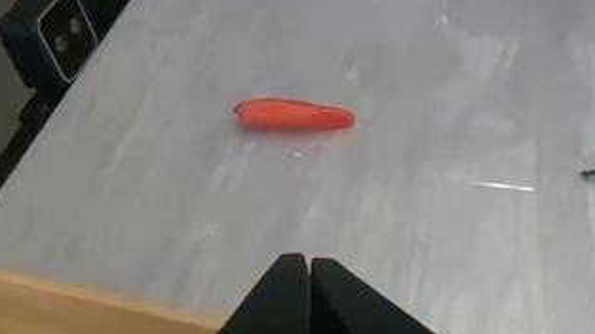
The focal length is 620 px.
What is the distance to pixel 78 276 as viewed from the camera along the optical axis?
26.0cm

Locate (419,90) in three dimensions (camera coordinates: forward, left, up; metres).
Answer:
(0.328, -0.063, 0.040)

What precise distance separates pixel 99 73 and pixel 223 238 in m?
0.147

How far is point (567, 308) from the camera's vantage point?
0.784 ft

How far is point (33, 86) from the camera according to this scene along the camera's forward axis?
1.132 ft

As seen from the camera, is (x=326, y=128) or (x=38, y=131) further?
(x=38, y=131)

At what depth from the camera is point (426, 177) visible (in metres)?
0.287

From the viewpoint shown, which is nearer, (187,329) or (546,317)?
(187,329)

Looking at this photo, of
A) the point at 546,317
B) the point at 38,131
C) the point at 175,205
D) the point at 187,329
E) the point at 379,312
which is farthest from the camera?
the point at 38,131

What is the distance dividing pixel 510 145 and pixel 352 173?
0.075m

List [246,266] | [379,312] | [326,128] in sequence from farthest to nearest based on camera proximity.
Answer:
[326,128], [246,266], [379,312]

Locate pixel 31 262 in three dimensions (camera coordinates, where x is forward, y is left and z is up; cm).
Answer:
(26.6, 11.9, -4.3)

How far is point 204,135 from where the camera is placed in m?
0.315

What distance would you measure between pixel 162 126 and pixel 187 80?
0.125 ft

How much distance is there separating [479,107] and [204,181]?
0.466 ft

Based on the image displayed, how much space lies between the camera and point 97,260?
265mm

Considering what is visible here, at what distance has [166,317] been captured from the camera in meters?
0.152

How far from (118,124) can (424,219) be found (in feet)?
0.543

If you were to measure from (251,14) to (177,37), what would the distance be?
0.049 meters

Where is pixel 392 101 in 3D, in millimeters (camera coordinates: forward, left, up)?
(324, -48, 34)

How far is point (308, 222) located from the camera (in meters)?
0.273

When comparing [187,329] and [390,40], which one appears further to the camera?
[390,40]

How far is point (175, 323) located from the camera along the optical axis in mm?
152
